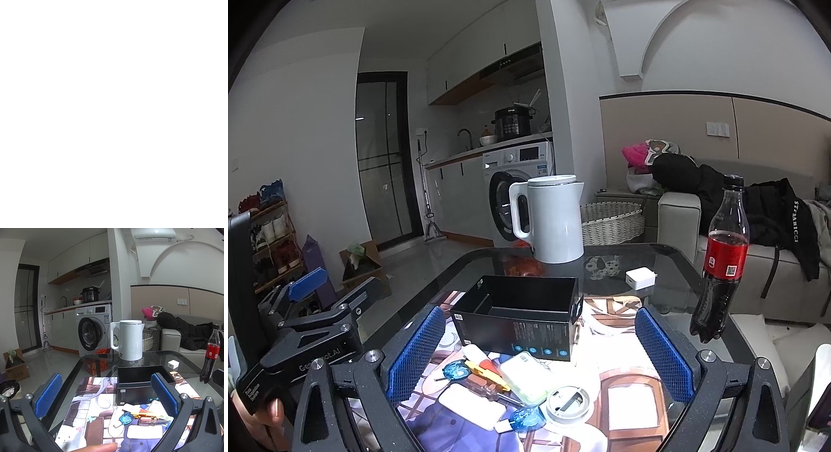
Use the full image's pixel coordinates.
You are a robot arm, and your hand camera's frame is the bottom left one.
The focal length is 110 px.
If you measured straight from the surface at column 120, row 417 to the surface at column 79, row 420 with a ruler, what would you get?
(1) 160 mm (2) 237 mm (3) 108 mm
3
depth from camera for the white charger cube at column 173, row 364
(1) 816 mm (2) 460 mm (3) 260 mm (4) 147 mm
2
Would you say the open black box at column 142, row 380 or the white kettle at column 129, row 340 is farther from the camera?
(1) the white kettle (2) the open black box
1
